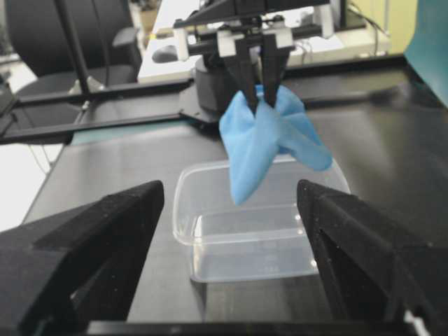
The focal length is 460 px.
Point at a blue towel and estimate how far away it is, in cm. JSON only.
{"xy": [282, 129], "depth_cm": 38.3}
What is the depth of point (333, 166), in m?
0.51
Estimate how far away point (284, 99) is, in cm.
44.9
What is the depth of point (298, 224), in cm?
54.5
